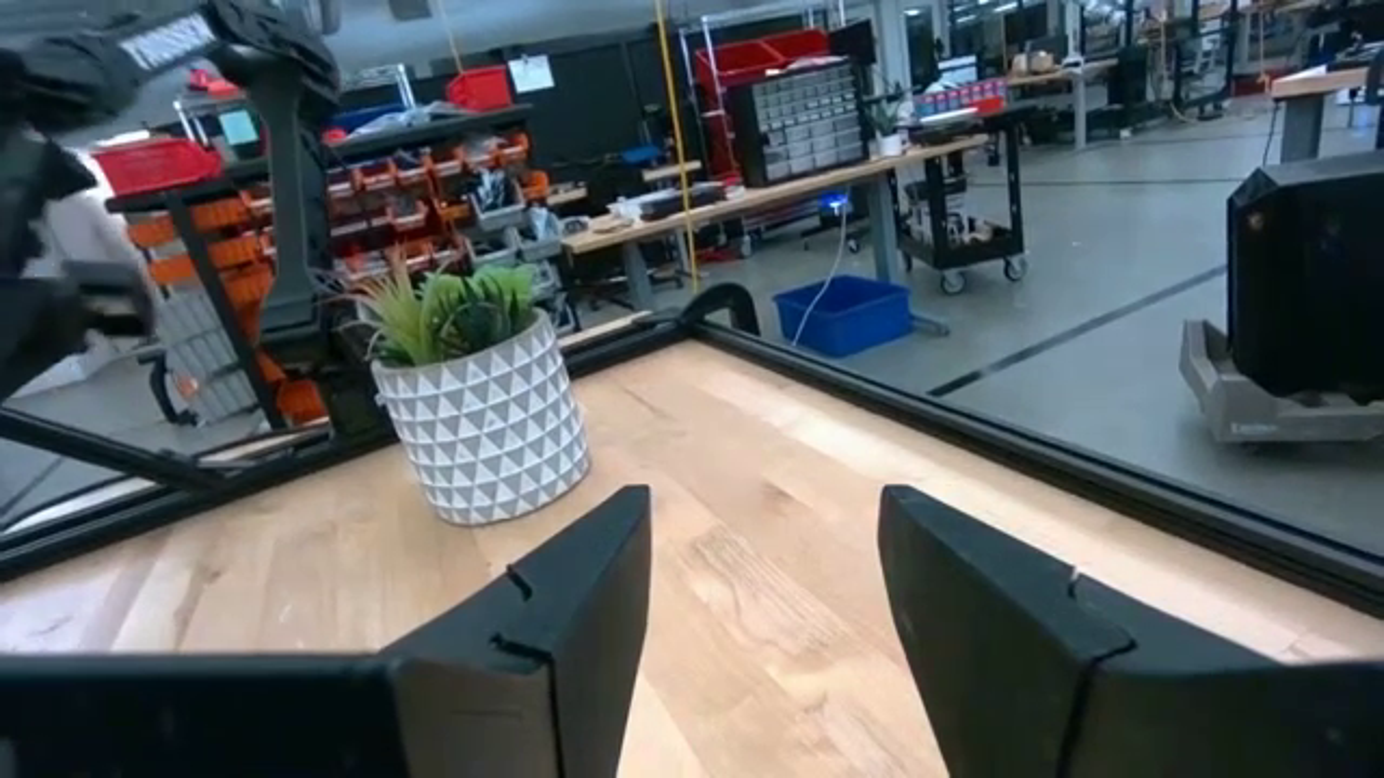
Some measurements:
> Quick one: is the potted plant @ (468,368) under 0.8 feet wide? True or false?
true
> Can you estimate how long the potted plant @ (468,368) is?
Probably 0.6 feet.
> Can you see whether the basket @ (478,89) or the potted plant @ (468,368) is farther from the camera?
That would be the basket.
